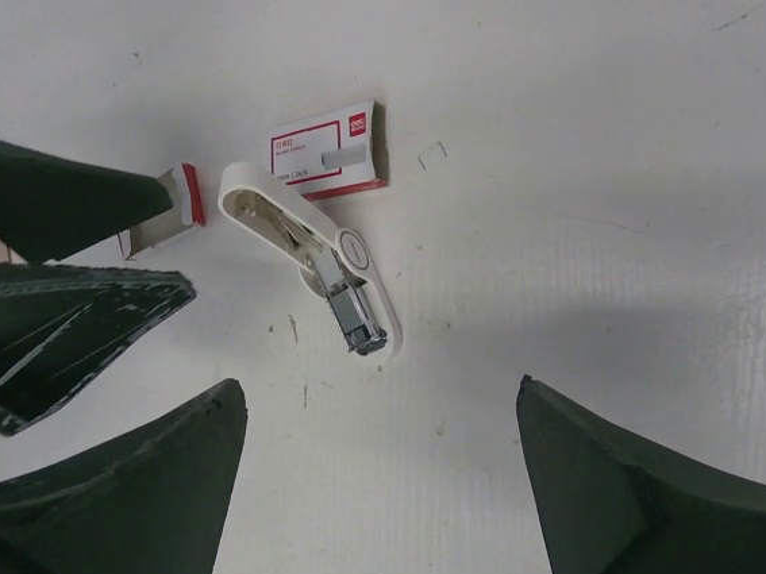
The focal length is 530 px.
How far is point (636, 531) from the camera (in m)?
0.081
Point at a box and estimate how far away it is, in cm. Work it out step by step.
Pixel: (333, 154)
Edge pixels: (321, 114), (337, 195)
Apparent size = √((337 − 321)² + (195 − 114)²) = 83 px
Actual size ≈ 4.1 cm
Depth = focal length × actual size / apparent size = 530 × 4.1 / 83 = 26.2 cm
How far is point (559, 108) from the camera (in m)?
0.214
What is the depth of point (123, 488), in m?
0.080
